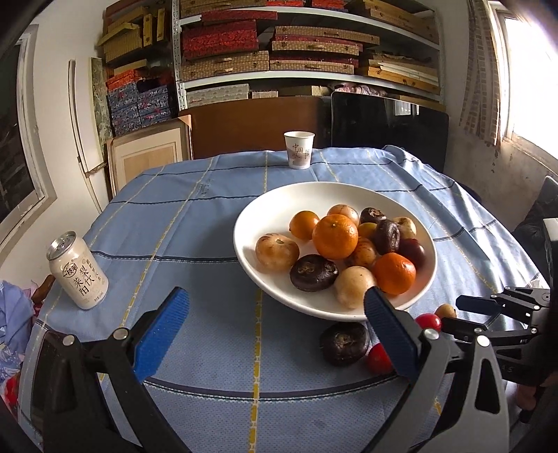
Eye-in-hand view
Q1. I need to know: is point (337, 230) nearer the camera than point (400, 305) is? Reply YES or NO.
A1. NO

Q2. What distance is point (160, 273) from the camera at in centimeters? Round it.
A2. 25

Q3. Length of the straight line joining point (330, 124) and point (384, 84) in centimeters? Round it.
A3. 53

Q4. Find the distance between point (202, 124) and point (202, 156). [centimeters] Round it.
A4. 21

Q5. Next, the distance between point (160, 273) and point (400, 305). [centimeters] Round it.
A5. 28

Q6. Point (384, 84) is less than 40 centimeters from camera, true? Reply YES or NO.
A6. NO

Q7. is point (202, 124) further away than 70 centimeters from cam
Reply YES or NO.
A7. YES

